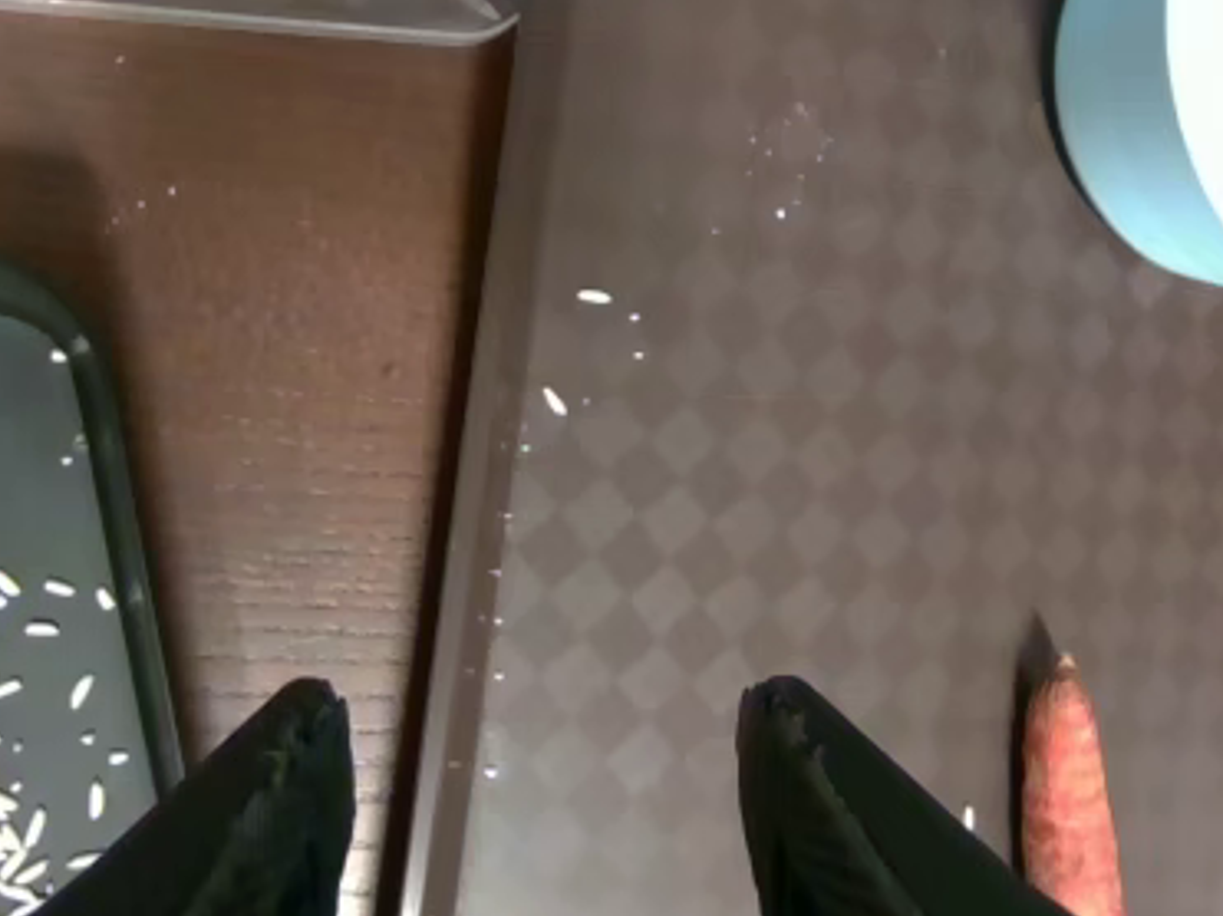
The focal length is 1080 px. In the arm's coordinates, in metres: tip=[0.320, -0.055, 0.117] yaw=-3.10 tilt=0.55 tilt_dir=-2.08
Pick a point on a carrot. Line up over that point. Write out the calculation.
Carrot: pixel (1073, 848)
Spot straight below the gripper: (336, 525)
Gap right in the image ≈ 0.165 m
Gap up in the image ≈ -0.078 m
Image right, in the arm's axes = (cos(yaw), sin(yaw)) = (cos(-3.10), sin(-3.10)) = (-0.999, -0.042)
Image up, in the arm's axes = (-sin(yaw), cos(yaw)) = (0.042, -0.999)
Move = gap right × image right + gap up × image up = 0.165 × (-0.999, -0.042) + (-0.078) × (0.042, -0.999) = (-0.168, 0.071) m
Goal = tip + move = (0.320, -0.055) + (-0.168, 0.071) = (0.152, 0.016) m
Distance to move = √((-0.168)² + 0.071²) = 0.182 m
Lined up before the move (within 0.02 m)? 0.182 ≥ 0.02, so no
